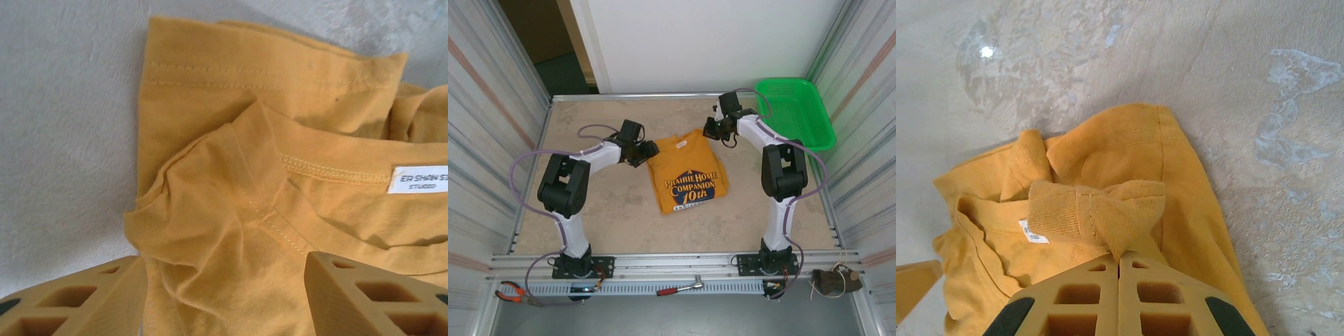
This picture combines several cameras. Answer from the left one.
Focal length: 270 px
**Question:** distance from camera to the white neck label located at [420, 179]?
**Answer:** It's 156 mm away.

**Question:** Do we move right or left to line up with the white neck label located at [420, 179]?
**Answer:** Right.

